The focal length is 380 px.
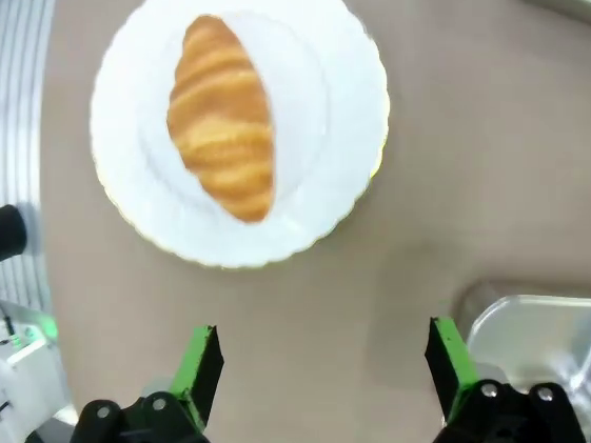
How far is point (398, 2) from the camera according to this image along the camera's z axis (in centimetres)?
23.5

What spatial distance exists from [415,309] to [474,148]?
0.426ft

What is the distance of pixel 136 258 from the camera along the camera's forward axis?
0.991 feet

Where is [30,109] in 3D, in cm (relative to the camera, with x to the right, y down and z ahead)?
(-39.1, -16.5, 44.7)

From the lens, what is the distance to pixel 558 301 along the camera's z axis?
21.0 centimetres

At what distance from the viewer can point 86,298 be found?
1.048 feet

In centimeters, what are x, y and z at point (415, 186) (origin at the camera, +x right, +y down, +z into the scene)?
(8.5, -2.5, 26.1)

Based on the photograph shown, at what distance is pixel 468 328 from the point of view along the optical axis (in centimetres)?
23.7

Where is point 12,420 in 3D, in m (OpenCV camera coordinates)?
(-0.405, 0.280, 0.378)

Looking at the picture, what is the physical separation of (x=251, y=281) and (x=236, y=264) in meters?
0.024

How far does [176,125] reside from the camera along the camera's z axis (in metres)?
0.236

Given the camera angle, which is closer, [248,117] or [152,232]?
[248,117]

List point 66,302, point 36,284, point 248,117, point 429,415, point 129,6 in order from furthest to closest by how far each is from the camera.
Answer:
point 36,284
point 66,302
point 429,415
point 129,6
point 248,117

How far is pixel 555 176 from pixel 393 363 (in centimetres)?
20.0

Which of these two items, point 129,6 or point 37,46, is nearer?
point 129,6

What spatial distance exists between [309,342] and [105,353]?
0.205 m

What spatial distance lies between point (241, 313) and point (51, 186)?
212 mm

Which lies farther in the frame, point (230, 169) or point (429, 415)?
point (429, 415)

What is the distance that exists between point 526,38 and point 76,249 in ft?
1.370

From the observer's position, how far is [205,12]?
0.246m

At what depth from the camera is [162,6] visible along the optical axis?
0.245 metres

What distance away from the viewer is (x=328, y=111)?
25.1 cm

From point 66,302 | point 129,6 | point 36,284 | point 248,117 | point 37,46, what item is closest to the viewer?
point 248,117
